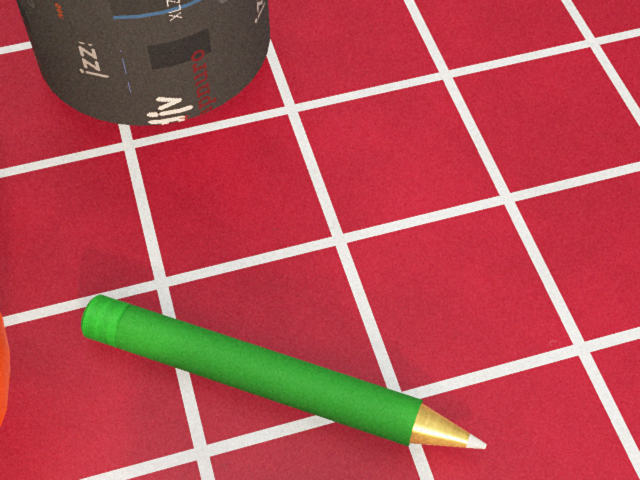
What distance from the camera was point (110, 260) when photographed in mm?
277

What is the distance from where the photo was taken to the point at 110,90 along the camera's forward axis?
28.5cm

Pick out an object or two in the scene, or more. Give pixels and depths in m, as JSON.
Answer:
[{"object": "marker", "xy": [271, 375], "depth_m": 0.244}]

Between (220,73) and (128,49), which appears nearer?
(128,49)

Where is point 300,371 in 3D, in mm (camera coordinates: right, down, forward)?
(-5, 33, 244)

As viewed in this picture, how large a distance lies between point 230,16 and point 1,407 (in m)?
0.125

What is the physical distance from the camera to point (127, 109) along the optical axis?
0.956 ft

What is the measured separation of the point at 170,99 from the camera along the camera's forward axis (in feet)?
0.949

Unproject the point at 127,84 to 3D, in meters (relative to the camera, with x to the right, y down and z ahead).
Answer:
(-0.055, -0.045, 0.282)

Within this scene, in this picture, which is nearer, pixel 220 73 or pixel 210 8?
pixel 210 8

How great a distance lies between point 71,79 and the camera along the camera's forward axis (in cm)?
28.8

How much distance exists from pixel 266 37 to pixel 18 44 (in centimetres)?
8.4

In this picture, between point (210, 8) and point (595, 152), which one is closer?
point (210, 8)

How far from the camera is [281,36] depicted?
32.6 centimetres

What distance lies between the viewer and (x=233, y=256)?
278mm

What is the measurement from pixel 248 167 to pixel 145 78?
4.0 cm

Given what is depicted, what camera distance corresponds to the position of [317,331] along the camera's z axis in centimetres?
26.4

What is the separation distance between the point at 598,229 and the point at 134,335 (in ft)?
0.439
